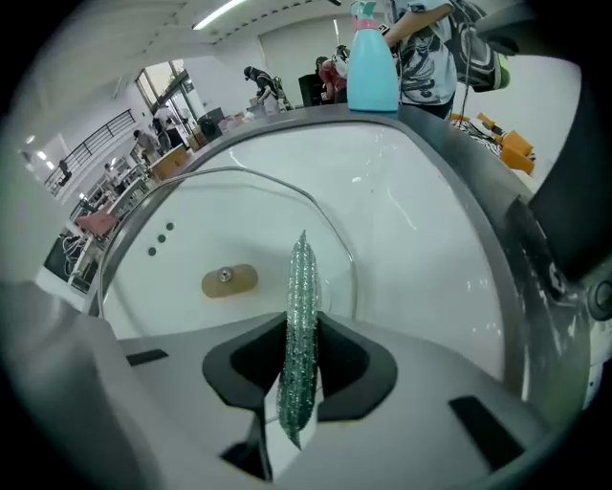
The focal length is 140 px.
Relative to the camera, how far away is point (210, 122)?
2.738 metres

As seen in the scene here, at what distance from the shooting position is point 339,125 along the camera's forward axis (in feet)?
0.591

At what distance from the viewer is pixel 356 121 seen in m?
0.172

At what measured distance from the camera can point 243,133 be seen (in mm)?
214

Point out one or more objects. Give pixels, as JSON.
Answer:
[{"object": "blue bottle", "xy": [372, 58]}, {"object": "lid", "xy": [240, 225]}, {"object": "green glittery scrub sponge", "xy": [303, 278]}]

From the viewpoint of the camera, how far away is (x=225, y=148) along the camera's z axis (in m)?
0.216
